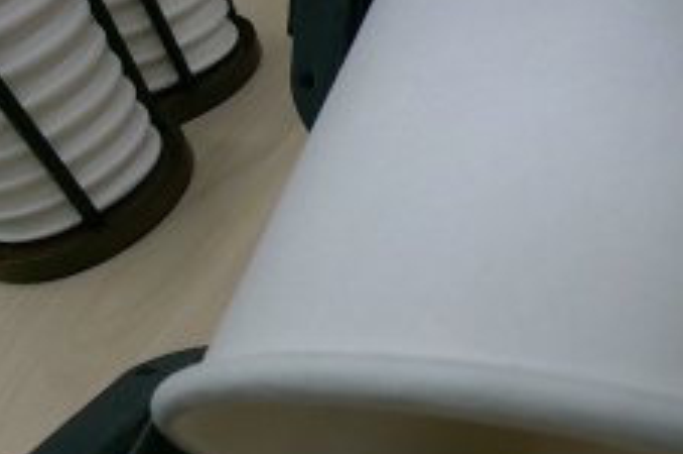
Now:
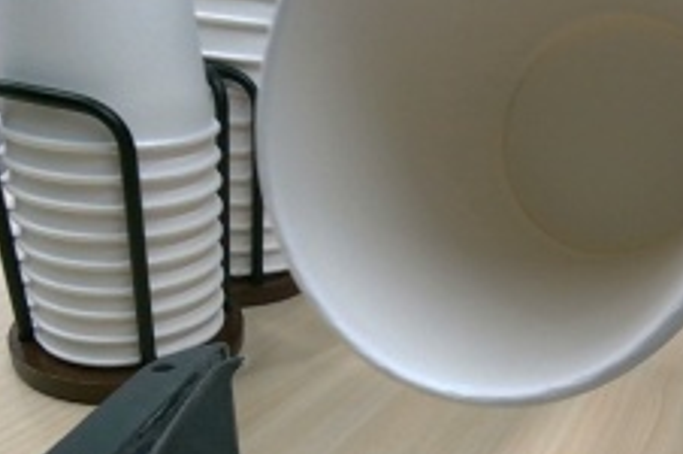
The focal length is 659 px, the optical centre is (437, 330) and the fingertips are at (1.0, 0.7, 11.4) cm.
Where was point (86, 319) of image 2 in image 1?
[6, 193]
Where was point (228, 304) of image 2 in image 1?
[160, 125]
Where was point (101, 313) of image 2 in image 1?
[14, 181]
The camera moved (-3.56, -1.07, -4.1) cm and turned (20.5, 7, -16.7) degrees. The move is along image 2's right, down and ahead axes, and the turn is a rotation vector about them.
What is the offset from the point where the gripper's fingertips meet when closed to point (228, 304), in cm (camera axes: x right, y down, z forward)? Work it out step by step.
In image 1: (160, 125)
Lens distortion: small
With the camera's turn undone = (160, 125) rotated by (-20.5, -7, 16.7) degrees = (120, 279)
Disparity in x = 120 − 228 = -108 px
Pixels from centre = 120 − 437 = -317 px
Depth = (focal length × move right − pixels from centre × move ahead) / disparity = (659 × (-3.56) − (-317) × (-4.1)) / (-108) = (-2346.04 − 1299.7) / (-108) = -3645.74 / (-108) = 33.8 cm
Right of the camera = (x − centre x) × depth / focal length = (228 − 437) × 33.8 / 659 = -10.7 cm
Down from the camera = (y − centre y) × depth / focal length = (304 − 330) × 33.8 / 659 = -1.3 cm
Offset = (right, down, depth) − fingertips = (-10.7, -1.3, 33.8) − (1.0, 0.7, 11.4) = (-11.7, -2.0, 22.4) cm
Between the fingers? no
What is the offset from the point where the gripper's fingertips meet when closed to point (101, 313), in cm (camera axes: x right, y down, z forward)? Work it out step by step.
In image 1: (14, 181)
Lens distortion: small
With the camera's turn undone = (14, 181) rotated by (-20.5, -7, 16.7) degrees = (-53, 283)
Disparity in x = -53 − 101 = -154 px
Pixels from centre = -53 − 437 = -490 px
Depth = (focal length × move right − pixels from centre × move ahead) / disparity = (659 × (-3.56) − (-490) × (-4.1)) / (-154) = (-2346.04 − 2009) / (-154) = -4355.04 / (-154) = 28.3 cm
Right of the camera ≈ -14.6 cm
Down from the camera ≈ -0.8 cm
Offset = (right, down, depth) − fingertips = (-14.6, -0.8, 28.3) − (1.0, 0.7, 11.4) = (-15.6, -1.5, 16.9) cm
Between the fingers? no
